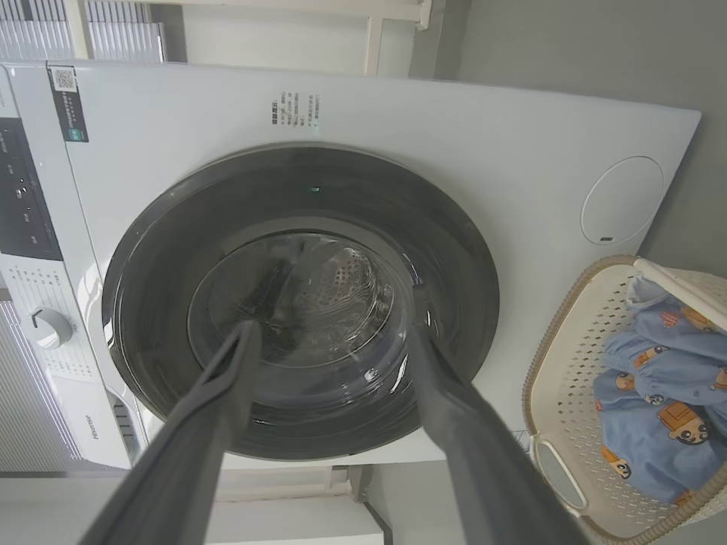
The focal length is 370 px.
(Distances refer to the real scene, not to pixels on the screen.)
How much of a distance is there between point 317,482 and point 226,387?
235.5cm

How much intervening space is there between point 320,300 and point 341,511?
1887mm

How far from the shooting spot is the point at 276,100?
14.52 inches

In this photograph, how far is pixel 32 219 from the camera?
37.4 cm

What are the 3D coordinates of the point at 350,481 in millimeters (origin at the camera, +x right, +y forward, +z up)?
(-81, 2124, -1247)

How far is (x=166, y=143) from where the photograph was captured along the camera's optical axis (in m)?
0.365

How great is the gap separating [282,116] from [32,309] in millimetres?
395

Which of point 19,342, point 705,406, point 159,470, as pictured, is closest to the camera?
point 159,470

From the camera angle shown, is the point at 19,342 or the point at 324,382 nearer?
the point at 324,382

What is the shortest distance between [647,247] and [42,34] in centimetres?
162.9

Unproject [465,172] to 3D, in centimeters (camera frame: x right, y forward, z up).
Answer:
(11.1, 43.8, 11.0)

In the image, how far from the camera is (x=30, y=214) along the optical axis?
0.372 m

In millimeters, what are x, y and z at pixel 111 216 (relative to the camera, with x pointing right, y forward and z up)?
(-277, 385, 62)

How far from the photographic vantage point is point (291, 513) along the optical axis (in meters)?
1.892

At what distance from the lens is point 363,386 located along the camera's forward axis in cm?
57.2

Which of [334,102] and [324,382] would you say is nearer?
[334,102]

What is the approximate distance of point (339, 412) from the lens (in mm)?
568

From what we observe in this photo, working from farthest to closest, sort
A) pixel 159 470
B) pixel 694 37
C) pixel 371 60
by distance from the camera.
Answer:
pixel 371 60, pixel 694 37, pixel 159 470

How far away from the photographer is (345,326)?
54.6cm

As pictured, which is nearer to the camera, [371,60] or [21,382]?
[371,60]

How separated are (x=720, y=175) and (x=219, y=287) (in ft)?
1.984

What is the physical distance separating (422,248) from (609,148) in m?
0.245

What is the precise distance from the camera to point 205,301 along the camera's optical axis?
44.7cm
